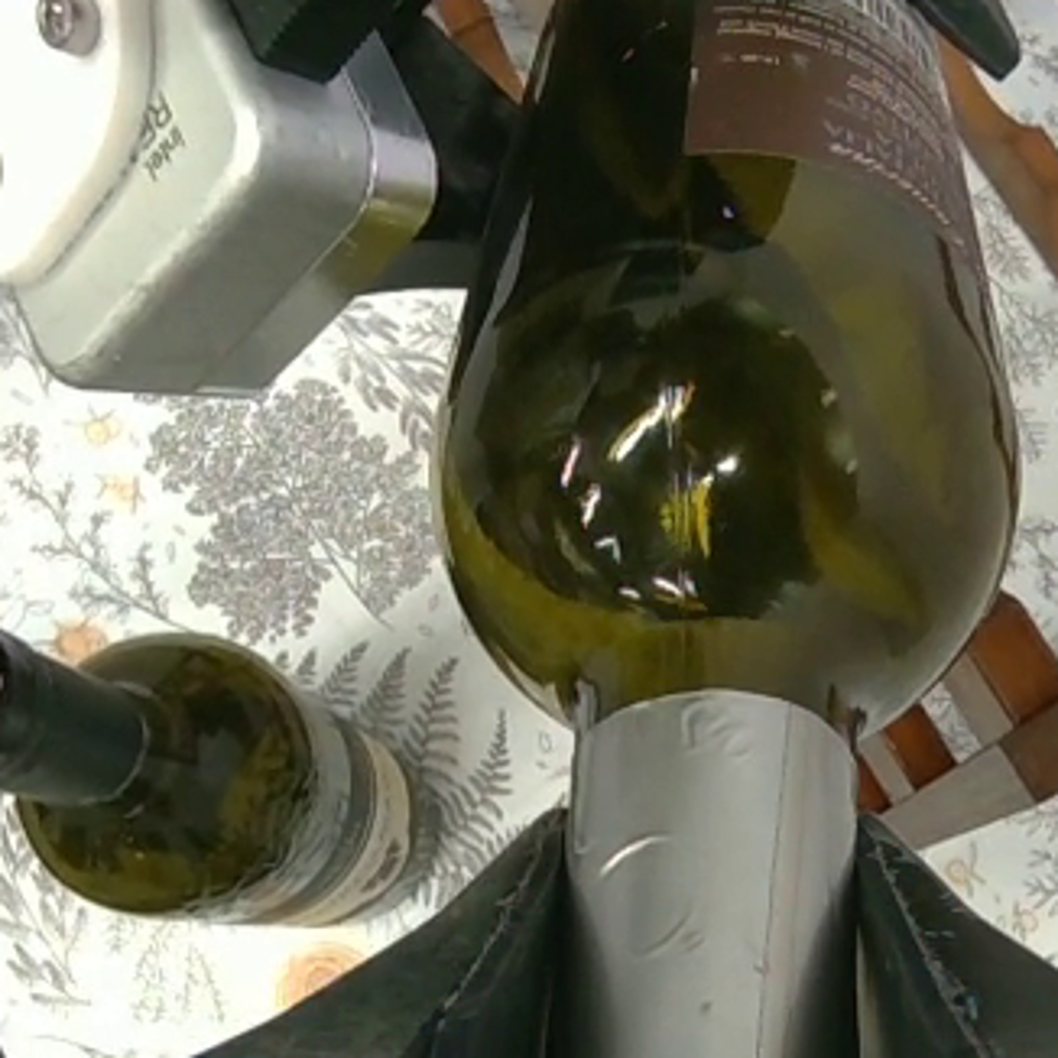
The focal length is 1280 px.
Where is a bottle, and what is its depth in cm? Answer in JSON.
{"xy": [189, 783], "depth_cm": 29.6}
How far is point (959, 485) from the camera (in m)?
0.15
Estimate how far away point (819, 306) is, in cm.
14.0
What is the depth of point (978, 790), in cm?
27.8
